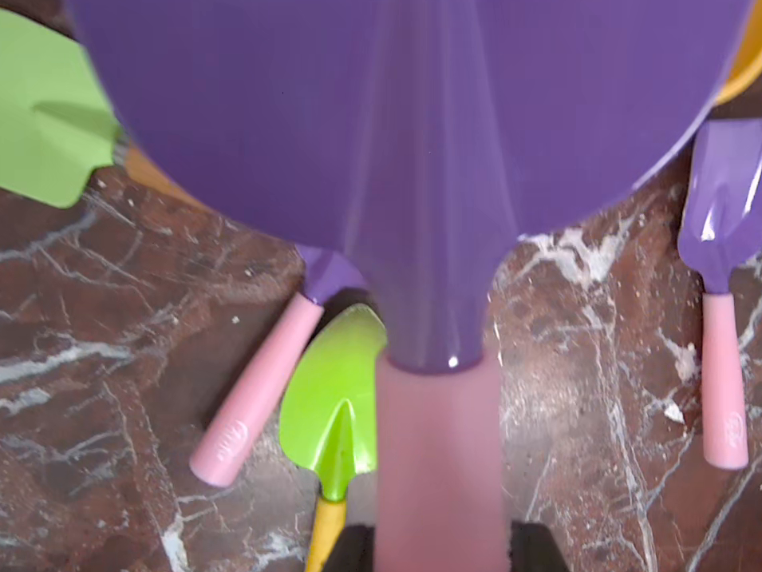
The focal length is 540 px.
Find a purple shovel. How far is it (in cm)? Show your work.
Pixel: (744, 149)
Opposite edges: (701, 421), (750, 119)
Apparent size = √((750 − 701)² + (421 − 119)²) = 306 px
Physical size ≈ 17.9 cm
Distance = focal length × physical size / apparent size = 540 × 17.9 / 306 = 31.6 cm
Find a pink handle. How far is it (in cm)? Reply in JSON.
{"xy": [254, 396], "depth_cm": 28.1}
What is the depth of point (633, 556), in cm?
37.3
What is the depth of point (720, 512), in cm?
38.2
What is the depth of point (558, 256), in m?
0.33
